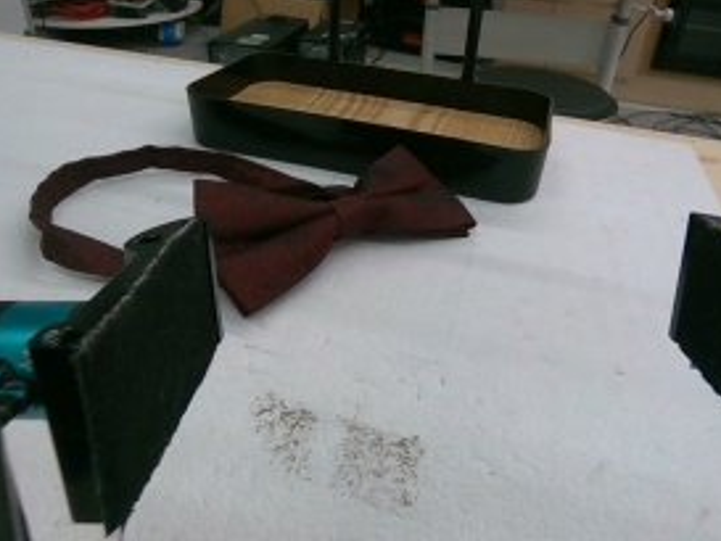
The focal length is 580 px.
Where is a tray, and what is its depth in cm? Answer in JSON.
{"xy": [429, 112], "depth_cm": 36.5}
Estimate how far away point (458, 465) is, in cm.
15.9
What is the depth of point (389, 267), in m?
0.237
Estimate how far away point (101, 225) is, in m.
0.248
